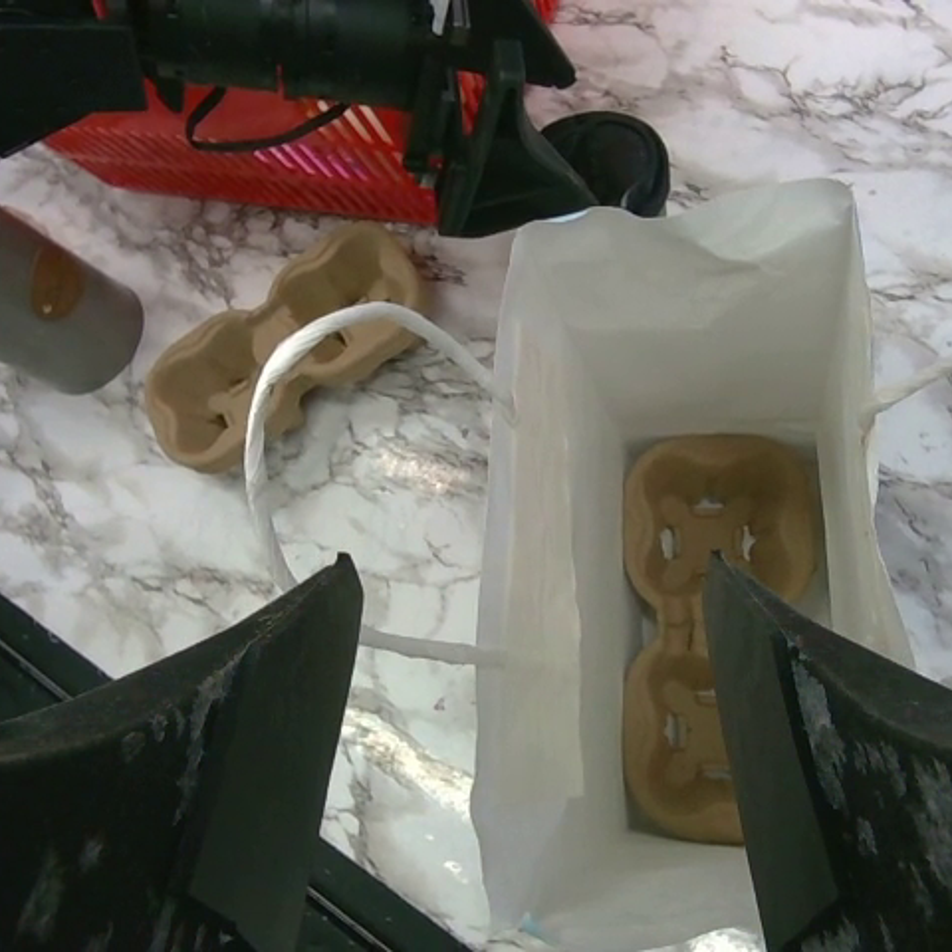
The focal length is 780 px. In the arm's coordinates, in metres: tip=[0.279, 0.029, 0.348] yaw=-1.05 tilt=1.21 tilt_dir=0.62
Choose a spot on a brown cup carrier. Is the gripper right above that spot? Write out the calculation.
Brown cup carrier: at (736, 496)
Spot straight below the gripper: (695, 686)
Offset right in the picture ≈ 0.031 m
Offset up in the picture ≈ 0.112 m
Picture right, in the arm's axes = (cos(yaw), sin(yaw)) = (cos(-1.05), sin(-1.05)) = (0.498, -0.867)
Picture up, in the arm's axes = (-sin(yaw), cos(yaw)) = (0.867, 0.498)
Move = offset right × picture right + offset up × picture up = 0.031 × (0.498, -0.867) + 0.112 × (0.867, 0.498) = (0.113, 0.029) m
New position = tip + move = (0.279, 0.029) + (0.113, 0.029) = (0.392, 0.058) m
Distance to move = √(0.113² + 0.029²) = 0.117 m
Lined up (within 0.02 m)? 0.117 ≥ 0.02, so no
